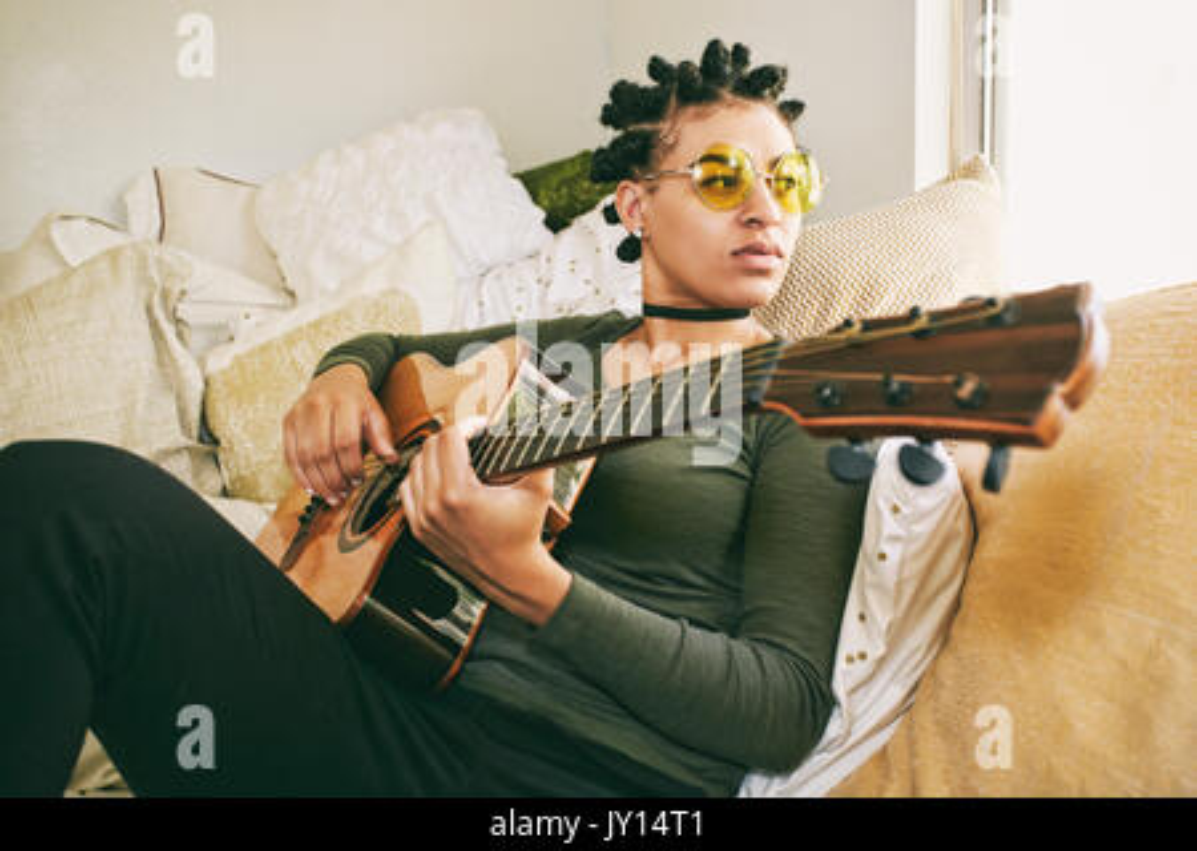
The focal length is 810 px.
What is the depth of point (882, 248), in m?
1.198
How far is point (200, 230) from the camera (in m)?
1.859
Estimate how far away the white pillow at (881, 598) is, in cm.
76.6
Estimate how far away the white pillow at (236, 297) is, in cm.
161.7
